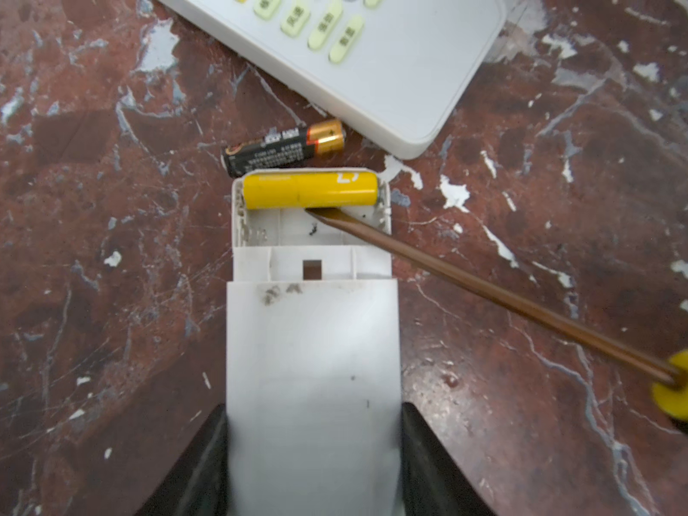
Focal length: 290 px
From the camera, how far is the yellow battery at 310,190? Use a full sentence.

Looking through the camera, the yellow battery at 310,190 is about 3.5 inches away.

Find the depth of the black-and-gold battery at 282,144. Use a full sentence.

The black-and-gold battery at 282,144 has a depth from the camera of 3.8 inches.

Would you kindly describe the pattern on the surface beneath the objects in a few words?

Reddish-brown marbling with pale veins

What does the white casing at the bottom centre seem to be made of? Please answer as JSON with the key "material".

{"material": "plastic"}

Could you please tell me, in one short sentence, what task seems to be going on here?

A battery in a white handheld device seems to be being pried out or replaced with the help of a screwdriver.

What's the straight distance from the black-and-gold battery at 282,144 over to the yellow battery at 310,190? Use a full sentence.

Measured in 3D, the distance from the black-and-gold battery at 282,144 to the yellow battery at 310,190 is 0.8 inches.

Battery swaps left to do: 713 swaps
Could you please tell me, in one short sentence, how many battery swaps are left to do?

There are 713 swaps left to do.

